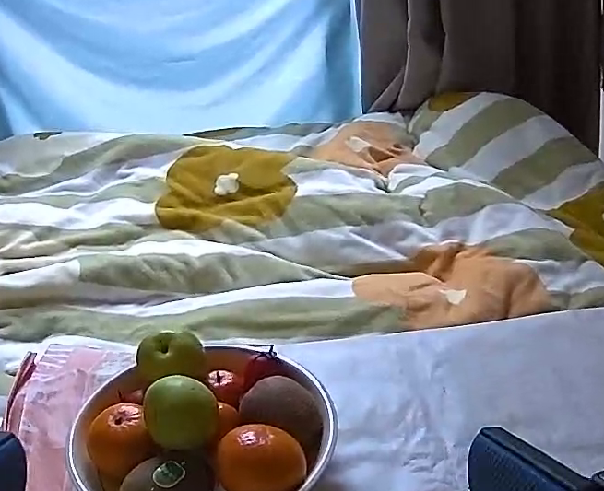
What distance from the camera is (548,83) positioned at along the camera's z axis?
161.2 centimetres

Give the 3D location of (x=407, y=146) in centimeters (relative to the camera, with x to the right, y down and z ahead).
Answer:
(22.7, -21.2, 146.1)

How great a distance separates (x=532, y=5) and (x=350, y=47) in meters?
0.482

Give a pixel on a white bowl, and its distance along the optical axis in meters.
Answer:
(91, 485), 0.447 meters

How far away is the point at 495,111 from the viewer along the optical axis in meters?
1.358

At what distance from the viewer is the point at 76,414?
54.8 cm

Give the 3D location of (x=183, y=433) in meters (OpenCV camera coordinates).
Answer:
(-0.078, 0.126, 0.445)

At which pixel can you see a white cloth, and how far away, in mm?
(534, 407), 530 mm

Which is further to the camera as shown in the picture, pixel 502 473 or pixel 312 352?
pixel 312 352

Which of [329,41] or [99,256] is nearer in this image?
[99,256]

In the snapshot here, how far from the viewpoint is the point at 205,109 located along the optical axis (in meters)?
1.741

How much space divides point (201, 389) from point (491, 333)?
0.958ft

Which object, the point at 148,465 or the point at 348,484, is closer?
the point at 148,465

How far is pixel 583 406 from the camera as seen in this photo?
0.525 m

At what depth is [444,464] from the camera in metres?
0.484

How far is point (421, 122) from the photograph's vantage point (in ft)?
4.922

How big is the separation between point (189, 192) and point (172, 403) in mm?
820

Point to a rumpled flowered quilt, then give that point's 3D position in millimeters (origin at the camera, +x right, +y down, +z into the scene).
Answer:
(165, 232), at (-232, -23, 1159)

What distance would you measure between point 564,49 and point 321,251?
3.059ft

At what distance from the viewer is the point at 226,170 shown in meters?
1.247
